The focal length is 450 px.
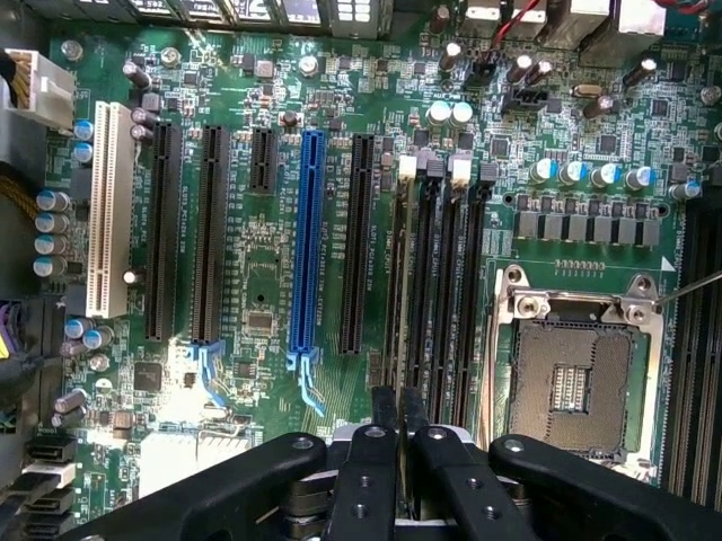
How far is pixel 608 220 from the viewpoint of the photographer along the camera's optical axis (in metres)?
0.181

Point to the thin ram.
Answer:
(402,292)

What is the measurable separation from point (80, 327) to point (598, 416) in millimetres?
221

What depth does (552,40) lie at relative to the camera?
0.581ft

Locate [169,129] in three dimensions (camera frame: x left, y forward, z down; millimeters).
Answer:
(76, 175, -58)

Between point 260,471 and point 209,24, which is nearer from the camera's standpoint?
point 260,471

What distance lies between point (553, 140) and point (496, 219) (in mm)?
41

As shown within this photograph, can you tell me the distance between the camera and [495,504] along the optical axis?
7.9 centimetres

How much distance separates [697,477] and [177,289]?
238mm

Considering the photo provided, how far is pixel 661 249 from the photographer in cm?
18.7

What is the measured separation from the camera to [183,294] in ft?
0.615

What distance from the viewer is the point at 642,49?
167 mm

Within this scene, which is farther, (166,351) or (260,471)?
(166,351)

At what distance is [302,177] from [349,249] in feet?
0.113

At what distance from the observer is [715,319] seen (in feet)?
0.611

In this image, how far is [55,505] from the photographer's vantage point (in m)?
0.183

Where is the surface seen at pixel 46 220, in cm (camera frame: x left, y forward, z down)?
(12.7, 17.8, -2.3)
